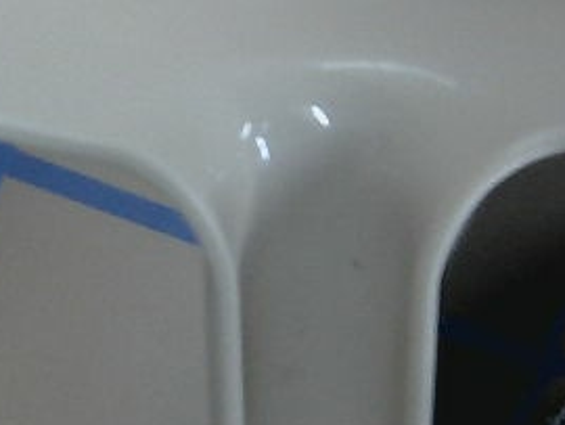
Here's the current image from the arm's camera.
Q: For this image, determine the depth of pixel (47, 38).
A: Pixel (47, 38) has a depth from the camera of 14.7 cm.
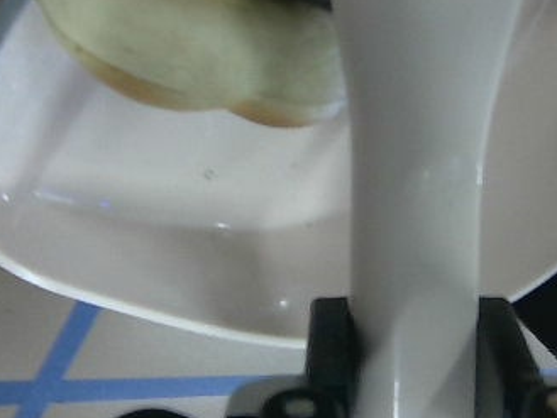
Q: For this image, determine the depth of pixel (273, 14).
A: Pixel (273, 14) has a depth from the camera of 19.5 cm.
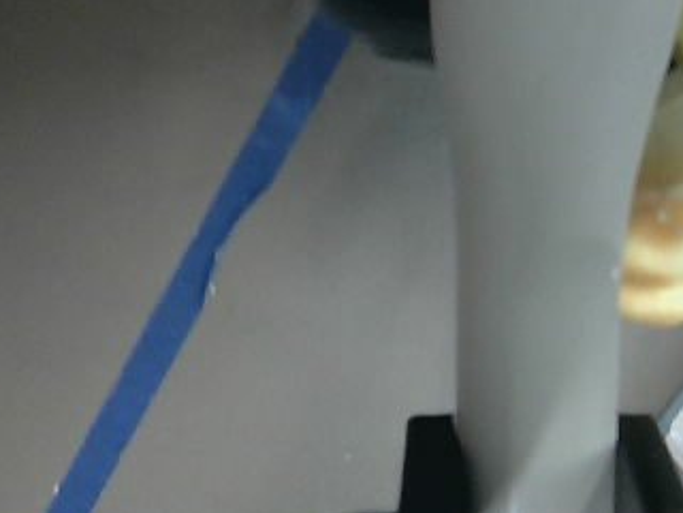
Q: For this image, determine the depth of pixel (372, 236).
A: Pixel (372, 236) has a depth from the camera of 22.2 cm.
